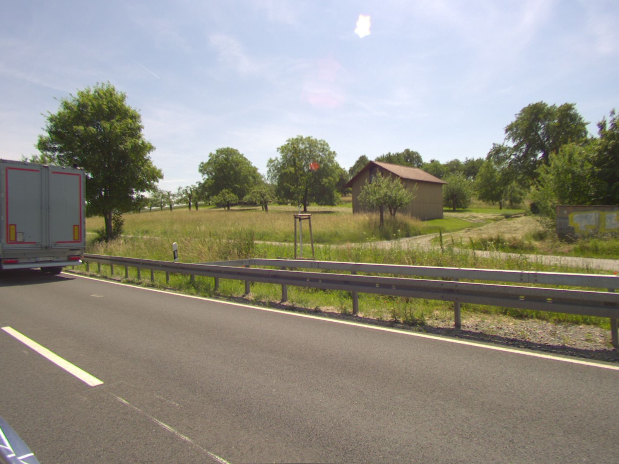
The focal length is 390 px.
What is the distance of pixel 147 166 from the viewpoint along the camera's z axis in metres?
26.3

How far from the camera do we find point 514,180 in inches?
2212

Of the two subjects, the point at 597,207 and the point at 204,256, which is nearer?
the point at 204,256

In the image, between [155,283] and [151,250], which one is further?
[151,250]

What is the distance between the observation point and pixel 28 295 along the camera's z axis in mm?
10009

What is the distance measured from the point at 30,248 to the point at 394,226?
72.7ft

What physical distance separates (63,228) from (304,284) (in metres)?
8.93

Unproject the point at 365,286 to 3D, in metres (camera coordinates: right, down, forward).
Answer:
(1.03, 0.97, 7.05)

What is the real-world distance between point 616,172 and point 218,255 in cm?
1863

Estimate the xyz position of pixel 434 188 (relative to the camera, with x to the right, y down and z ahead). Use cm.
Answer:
(1518, -518, 4732)

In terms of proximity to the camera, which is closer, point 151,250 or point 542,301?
point 542,301

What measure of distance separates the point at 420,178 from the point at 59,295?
41163 millimetres

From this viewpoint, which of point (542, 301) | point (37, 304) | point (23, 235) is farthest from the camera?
point (23, 235)

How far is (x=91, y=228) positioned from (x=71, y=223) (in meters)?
0.62

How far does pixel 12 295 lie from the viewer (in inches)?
400

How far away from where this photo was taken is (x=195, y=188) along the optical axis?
78.3 m

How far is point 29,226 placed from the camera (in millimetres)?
11466

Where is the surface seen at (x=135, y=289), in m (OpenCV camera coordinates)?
(-5.13, 1.65, 11.30)

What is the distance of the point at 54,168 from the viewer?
12028mm

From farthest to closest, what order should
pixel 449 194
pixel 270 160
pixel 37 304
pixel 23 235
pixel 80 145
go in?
pixel 449 194 → pixel 270 160 → pixel 80 145 → pixel 23 235 → pixel 37 304

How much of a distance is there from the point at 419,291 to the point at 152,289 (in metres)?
8.25

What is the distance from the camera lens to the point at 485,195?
7870 centimetres

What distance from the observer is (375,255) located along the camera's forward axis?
11.9 m
